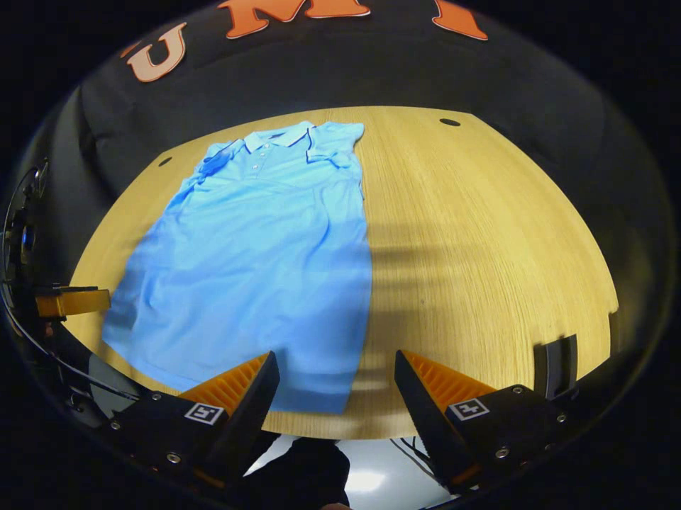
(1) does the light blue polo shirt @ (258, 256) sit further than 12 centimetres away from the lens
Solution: yep
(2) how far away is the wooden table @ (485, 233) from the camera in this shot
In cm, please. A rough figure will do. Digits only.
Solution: 22
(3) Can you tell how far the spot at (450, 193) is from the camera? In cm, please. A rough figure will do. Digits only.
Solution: 26
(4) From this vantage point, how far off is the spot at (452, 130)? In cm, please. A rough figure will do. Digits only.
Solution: 39
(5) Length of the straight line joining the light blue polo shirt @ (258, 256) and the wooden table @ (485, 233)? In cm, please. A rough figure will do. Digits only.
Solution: 25
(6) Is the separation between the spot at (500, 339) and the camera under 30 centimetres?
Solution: yep
